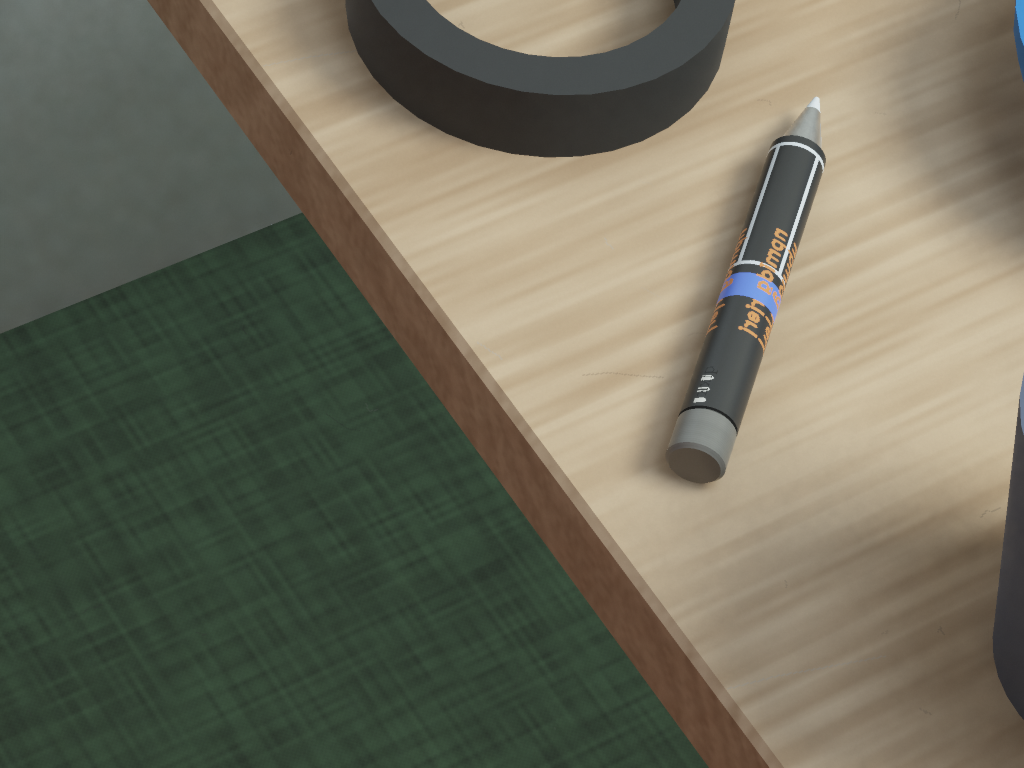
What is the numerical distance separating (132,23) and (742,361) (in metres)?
0.702

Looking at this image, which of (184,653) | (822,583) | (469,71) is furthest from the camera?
(184,653)

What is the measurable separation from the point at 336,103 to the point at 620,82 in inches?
2.96

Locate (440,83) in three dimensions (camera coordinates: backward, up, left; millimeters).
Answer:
(-908, 76, 18)

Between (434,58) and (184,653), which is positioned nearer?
(434,58)

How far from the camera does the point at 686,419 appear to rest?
2.809 feet

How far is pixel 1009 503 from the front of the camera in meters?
0.796

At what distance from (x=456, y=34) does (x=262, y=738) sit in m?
0.659

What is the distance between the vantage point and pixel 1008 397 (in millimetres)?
888

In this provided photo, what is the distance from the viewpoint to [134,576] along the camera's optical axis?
155.9 centimetres

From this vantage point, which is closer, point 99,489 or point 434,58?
point 434,58

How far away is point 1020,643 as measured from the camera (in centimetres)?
81.0

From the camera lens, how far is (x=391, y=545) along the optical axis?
5.197 ft

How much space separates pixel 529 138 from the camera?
35.97 inches

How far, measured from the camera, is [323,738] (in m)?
1.520

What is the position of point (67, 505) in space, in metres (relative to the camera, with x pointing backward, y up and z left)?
(-1.578, -0.054, 0.197)

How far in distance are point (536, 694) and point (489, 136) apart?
66.0 centimetres
